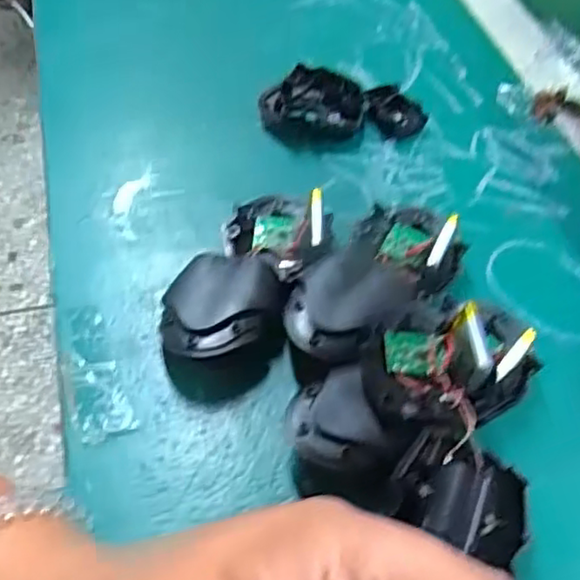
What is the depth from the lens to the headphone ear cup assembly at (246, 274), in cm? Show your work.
Opposite edges: (318, 188), (170, 354)
True span parallel to the image plane ≈ 10.5 cm
Span in pixels = sqrt((318 - 170)^2 + (354 - 188)^2) = 222 px
Focal length ≈ 690 px
Depth = focal length * true span / span in pixels = 690 * 10.5 / 222 = 32.6 cm
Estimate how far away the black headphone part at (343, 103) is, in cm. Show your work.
Opposite edges: (258, 103), (419, 104)
True span parallel to the image plane ≈ 9.6 cm
Span in pixels = sqrt((419 - 258)^2 + (104 - 103)^2) = 161 px
Depth = focal length * true span / span in pixels = 690 * 9.6 / 161 = 41.1 cm
